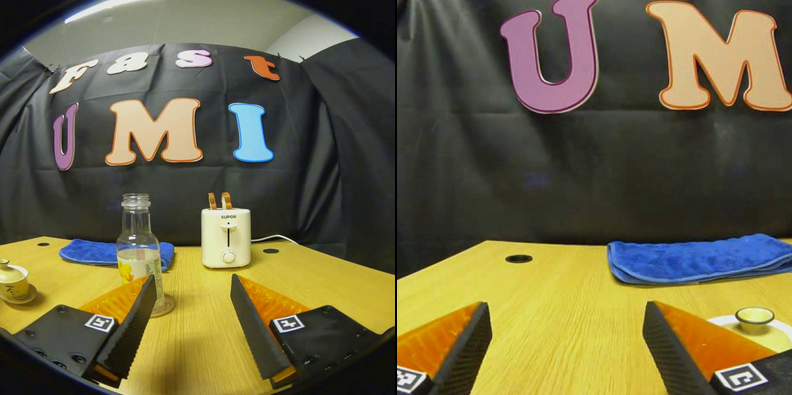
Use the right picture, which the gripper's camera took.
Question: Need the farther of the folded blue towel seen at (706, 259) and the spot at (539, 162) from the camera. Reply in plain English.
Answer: The spot at (539, 162) is further away.

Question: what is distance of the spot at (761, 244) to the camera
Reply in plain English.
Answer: The depth is 0.496 metres.

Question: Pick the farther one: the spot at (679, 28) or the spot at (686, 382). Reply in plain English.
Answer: It would be the spot at (679, 28).

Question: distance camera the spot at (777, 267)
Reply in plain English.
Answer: 0.420 metres.

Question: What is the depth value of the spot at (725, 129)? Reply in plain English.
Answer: 0.603 metres, roughly.

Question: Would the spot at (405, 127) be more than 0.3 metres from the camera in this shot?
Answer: Yep.

